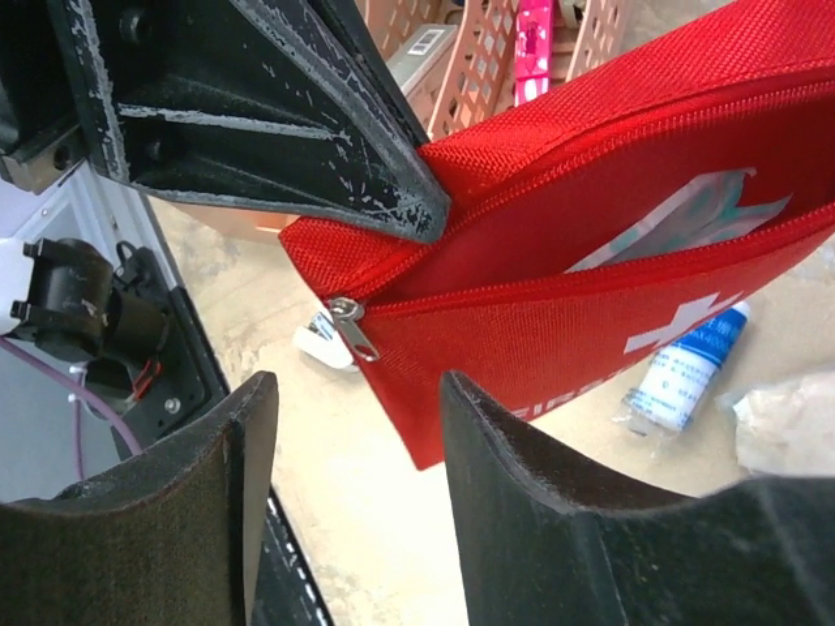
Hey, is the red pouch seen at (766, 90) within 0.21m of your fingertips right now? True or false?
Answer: True
